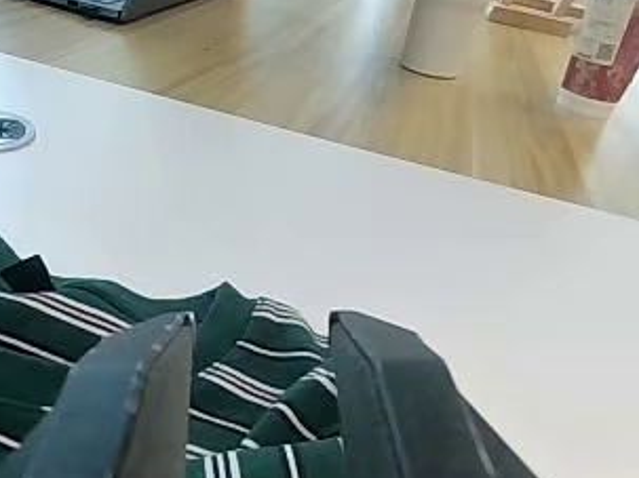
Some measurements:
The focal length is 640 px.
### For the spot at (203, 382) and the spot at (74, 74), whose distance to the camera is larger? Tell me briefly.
The more distant is the spot at (74, 74).

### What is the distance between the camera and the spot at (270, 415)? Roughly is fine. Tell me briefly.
Looks like 195 millimetres.

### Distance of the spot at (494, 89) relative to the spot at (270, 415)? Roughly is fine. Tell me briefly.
Around 623 millimetres.

